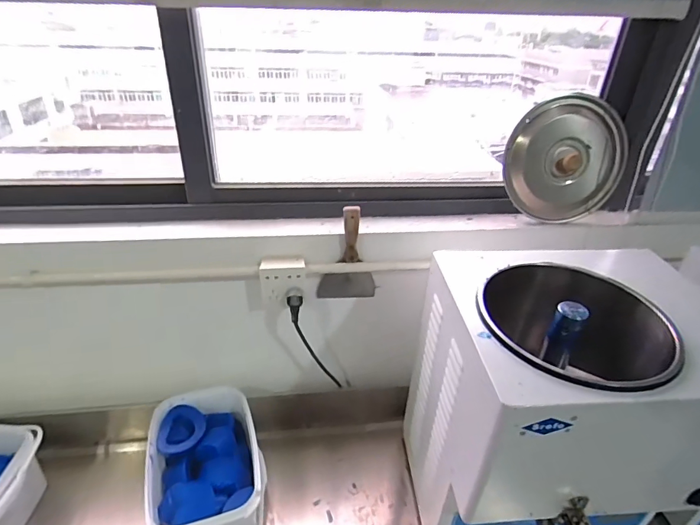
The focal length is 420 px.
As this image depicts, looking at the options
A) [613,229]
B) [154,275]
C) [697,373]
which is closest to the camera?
[697,373]

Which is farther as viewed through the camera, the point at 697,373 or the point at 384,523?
the point at 384,523

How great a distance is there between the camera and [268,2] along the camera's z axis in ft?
2.280

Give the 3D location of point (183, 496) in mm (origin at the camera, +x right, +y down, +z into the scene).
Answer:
(-294, 414, 749)

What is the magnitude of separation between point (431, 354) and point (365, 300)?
11.63 inches

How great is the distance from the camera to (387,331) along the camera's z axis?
1.022 m

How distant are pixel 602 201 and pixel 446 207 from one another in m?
0.357

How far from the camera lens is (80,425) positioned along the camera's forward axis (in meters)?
0.942

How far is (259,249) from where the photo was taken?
865 mm

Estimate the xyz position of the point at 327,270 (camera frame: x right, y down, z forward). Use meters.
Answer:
(-0.044, 0.016, 0.844)

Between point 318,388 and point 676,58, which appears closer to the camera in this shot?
point 676,58

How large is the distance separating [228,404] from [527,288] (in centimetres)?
70.5

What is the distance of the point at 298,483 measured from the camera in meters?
1.321

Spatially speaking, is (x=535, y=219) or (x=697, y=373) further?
(x=535, y=219)

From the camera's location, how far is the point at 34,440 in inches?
32.60

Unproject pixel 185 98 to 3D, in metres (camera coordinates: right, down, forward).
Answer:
(-0.292, -0.291, 0.754)

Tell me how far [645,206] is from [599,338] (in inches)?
17.08

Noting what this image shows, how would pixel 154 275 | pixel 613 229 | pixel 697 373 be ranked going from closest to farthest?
pixel 697 373
pixel 154 275
pixel 613 229

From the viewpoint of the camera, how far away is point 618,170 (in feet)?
2.987

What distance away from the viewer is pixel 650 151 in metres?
0.931

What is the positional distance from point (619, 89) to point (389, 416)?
2.994 feet

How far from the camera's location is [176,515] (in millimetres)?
739

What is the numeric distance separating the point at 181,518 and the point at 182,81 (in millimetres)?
760
